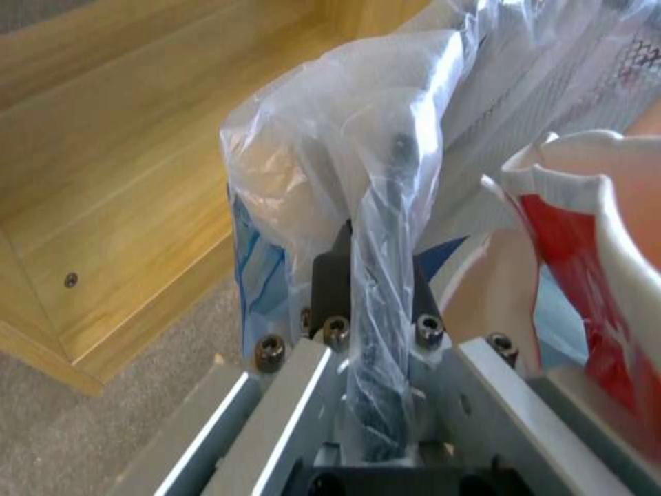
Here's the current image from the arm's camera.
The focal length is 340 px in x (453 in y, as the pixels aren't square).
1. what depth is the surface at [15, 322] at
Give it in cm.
roughly 26.7 centimetres
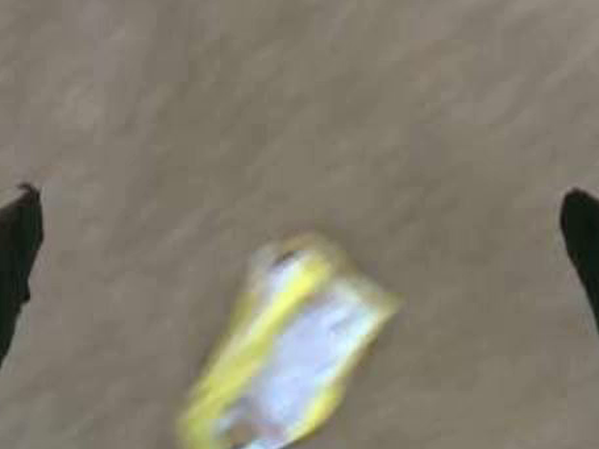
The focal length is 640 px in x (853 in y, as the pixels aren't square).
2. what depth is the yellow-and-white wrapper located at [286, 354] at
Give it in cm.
roughly 31.4 centimetres
